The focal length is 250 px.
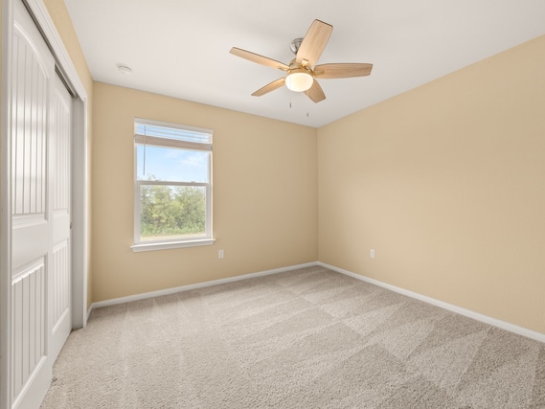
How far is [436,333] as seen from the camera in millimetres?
2130

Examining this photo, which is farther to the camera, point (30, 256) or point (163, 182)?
point (163, 182)

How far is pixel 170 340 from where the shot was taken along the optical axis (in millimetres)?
2165

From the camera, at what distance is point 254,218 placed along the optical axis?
3.86 meters

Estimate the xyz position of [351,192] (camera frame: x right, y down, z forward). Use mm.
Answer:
(1252, -198, 3828)

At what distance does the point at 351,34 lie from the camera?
2.00m

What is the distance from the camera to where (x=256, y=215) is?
3875mm

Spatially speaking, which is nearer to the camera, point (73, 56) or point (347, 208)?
point (73, 56)

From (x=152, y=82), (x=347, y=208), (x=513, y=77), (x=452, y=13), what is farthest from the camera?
(x=347, y=208)

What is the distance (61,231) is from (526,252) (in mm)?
3902

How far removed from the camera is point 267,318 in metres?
2.53

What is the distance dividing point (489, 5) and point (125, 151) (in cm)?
363

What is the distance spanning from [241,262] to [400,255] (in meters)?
2.23

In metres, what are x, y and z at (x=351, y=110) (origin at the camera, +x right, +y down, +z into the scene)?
(1.20, -1.42, 3.66)

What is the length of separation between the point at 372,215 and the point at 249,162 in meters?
1.99

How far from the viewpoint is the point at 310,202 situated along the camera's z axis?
4.43m

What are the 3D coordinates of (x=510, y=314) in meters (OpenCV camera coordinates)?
(2.18, 1.01, 2.15)

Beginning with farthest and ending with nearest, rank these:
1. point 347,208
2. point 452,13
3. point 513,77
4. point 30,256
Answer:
point 347,208 > point 513,77 > point 452,13 > point 30,256

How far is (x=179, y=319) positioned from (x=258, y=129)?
2.79m

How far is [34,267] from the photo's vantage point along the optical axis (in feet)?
4.75

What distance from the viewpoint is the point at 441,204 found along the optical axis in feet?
8.76

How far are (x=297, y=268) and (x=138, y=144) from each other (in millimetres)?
3015

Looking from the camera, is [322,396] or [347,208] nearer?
[322,396]
